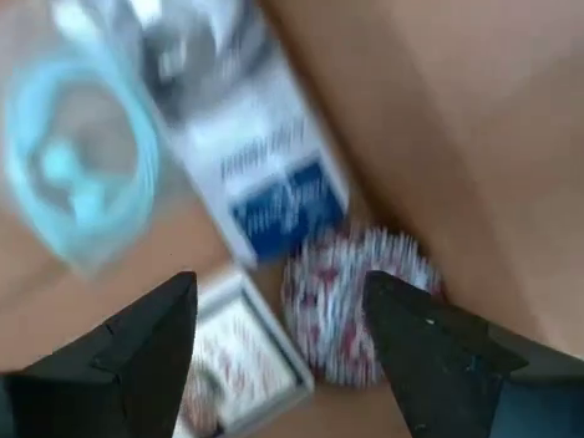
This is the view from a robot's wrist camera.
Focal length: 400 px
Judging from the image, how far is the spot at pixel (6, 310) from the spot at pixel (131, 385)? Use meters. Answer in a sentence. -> The Euclidean distance from the spot at pixel (6, 310) to the spot at pixel (131, 385) measures 0.166 meters.
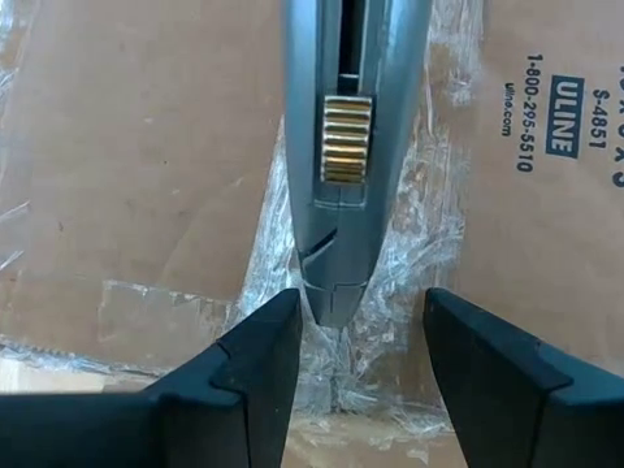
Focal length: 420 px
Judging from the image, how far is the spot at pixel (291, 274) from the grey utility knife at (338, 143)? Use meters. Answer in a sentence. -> The Euclidean distance from the spot at pixel (291, 274) to the grey utility knife at (338, 143) measures 0.053 meters.
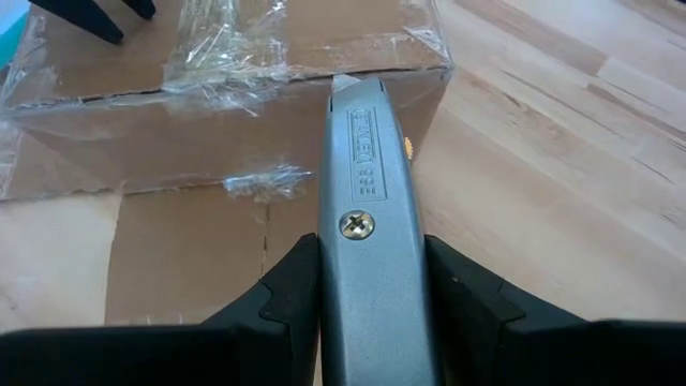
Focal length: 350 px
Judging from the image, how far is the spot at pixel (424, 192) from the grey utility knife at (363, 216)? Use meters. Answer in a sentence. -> The Euclidean distance from the spot at pixel (424, 192) to the grey utility knife at (363, 216) measures 0.156 meters.
